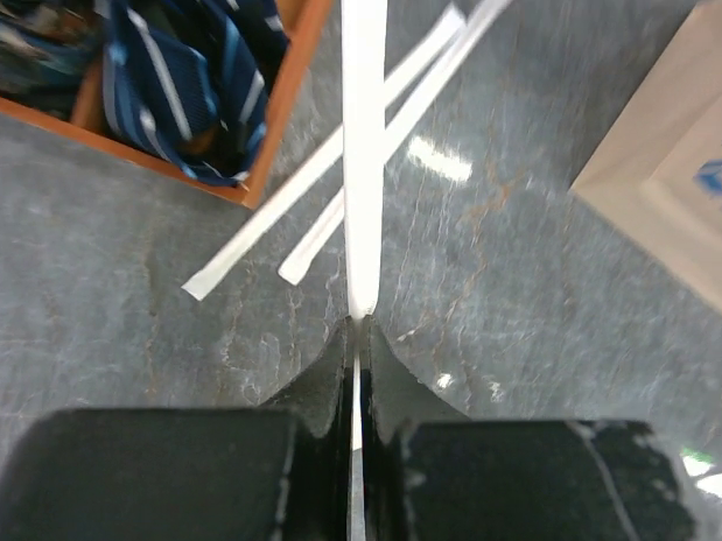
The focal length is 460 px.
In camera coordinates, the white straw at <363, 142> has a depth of 12.6 cm.
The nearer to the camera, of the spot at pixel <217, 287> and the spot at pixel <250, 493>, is the spot at pixel <250, 493>.
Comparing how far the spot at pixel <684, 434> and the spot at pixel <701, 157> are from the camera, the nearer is the spot at pixel <701, 157>.
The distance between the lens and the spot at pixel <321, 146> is 28.1 cm.
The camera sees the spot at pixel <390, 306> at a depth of 30.0 cm.
